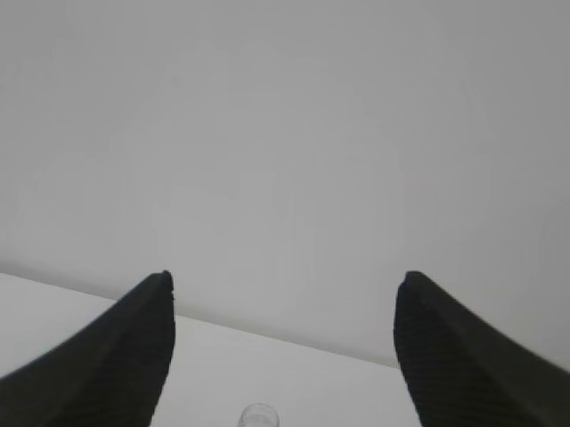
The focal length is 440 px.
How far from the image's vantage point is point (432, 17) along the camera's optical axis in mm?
442

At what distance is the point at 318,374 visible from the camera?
0.591 metres

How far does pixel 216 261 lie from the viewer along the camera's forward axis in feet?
2.043

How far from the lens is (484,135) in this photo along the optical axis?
0.481 metres

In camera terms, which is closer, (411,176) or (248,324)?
(411,176)

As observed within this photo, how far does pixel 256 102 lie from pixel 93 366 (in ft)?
1.493

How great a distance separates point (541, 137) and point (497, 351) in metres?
0.467

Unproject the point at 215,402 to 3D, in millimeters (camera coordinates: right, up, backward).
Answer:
(-86, -245, -525)

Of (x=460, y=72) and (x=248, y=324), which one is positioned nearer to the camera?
(x=460, y=72)

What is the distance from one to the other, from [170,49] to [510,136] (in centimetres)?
38.9

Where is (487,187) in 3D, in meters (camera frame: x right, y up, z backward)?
(0.230, 0.012, -0.504)

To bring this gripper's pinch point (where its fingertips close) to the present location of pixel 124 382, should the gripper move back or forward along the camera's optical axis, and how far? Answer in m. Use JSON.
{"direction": "back", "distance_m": 0.035}

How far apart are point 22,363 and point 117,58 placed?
1.255 feet

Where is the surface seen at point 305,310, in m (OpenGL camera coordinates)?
(0.027, -0.164, -0.631)

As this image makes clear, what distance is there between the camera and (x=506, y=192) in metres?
0.503

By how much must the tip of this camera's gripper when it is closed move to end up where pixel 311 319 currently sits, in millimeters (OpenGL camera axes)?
(36, -153, -515)

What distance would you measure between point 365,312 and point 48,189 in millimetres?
476

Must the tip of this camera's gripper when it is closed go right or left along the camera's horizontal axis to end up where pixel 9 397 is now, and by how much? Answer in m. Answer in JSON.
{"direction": "left", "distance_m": 0.040}

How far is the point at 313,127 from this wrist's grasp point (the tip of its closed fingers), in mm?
404

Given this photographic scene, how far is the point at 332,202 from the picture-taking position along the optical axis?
549mm

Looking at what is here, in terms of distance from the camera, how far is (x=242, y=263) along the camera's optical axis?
0.616 metres

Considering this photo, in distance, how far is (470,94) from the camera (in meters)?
0.466

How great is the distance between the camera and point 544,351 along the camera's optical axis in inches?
22.89

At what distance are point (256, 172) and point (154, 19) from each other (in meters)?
0.207
